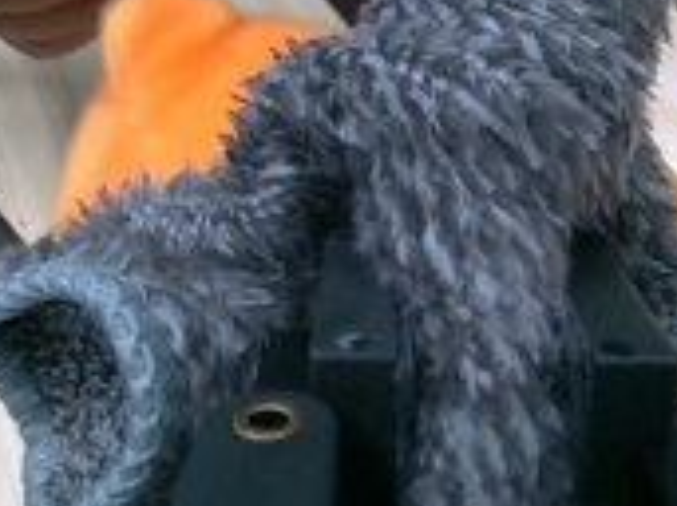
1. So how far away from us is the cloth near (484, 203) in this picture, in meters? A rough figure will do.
Roughly 0.08 m from the viewpoint.
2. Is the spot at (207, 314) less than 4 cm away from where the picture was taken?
Nope
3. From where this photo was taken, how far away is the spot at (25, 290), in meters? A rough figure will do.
Somewhere near 0.09 m.
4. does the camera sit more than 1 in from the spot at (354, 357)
Yep
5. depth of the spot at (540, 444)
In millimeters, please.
74 mm or so.
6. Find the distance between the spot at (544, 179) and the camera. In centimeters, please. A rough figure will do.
It's roughly 8 cm from the lens.
